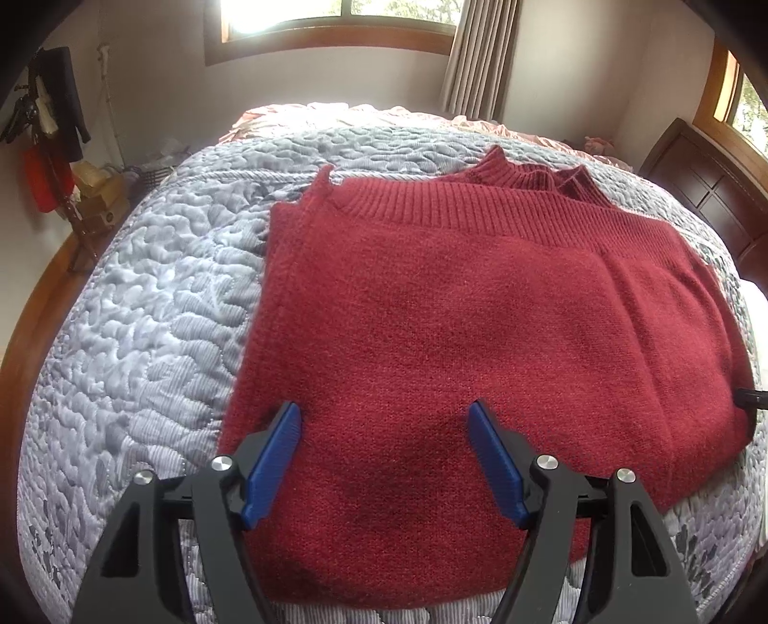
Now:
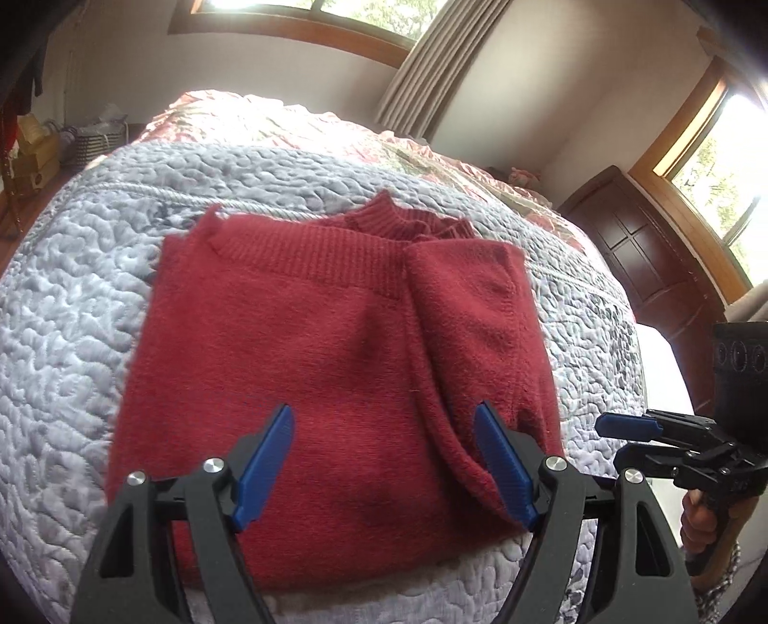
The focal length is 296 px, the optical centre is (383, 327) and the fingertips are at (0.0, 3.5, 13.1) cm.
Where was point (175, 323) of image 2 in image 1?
[306, 280]
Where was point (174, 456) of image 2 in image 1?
[314, 439]
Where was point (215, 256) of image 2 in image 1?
[340, 213]
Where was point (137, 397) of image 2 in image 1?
[262, 371]
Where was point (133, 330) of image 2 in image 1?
[245, 302]
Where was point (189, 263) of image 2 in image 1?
[313, 219]
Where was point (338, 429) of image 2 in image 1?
[518, 385]
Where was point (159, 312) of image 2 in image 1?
[284, 269]
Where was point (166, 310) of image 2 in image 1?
[293, 267]
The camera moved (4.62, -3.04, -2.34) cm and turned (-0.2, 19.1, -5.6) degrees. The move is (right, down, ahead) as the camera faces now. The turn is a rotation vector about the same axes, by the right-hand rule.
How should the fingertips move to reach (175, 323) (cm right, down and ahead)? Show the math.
Match in image 1: (306, 280)
Lens distortion: large, but it mostly cancels out here
Without the rotation = (306, 280) rotated by (0.2, -19.1, 5.6) degrees = (192, 258)
Disparity in y = 258 − 323 = -65 px
Pixels from centre = 258 − 327 = -69 px
Depth = (focal length × move down − pixels from centre × move ahead) / disparity = (296 × (-3.04) − (-69) × (-2.34)) / (-65) = (-899.84 − 161.46) / (-65) = -1061.3 / (-65) = 16.3 cm
Right of the camera ≈ -14.0 cm
Down from the camera ≈ -0.3 cm
From the fingertips = (right, down, depth) − fingertips = (-14.0, -0.3, 16.3) − (0.0, 3.5, 13.1) = (-14.0, -3.8, 3.2) cm
Between the fingers? no
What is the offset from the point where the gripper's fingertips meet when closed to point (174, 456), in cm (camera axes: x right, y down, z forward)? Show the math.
Match in image 1: (314, 439)
Lens distortion: too large to triangulate
Depth by eye ≈ 11.7 cm
Right of the camera ≈ -11.1 cm
Down from the camera ≈ 6.9 cm
From the fingertips = (right, down, depth) − fingertips = (-11.1, 6.9, 11.7) − (0.0, 3.5, 13.1) = (-11.1, 3.4, -1.4) cm
Between the fingers? no
